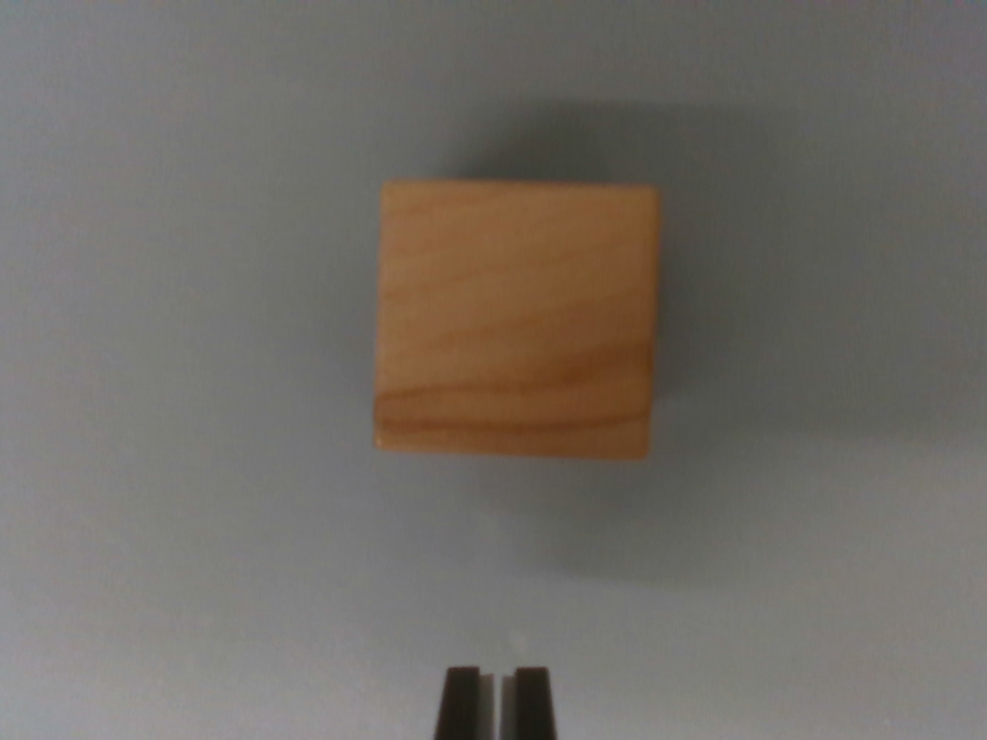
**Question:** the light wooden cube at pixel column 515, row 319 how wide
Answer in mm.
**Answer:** about 43 millimeters

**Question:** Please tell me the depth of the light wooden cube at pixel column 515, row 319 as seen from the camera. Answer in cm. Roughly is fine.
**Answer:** about 15 centimeters

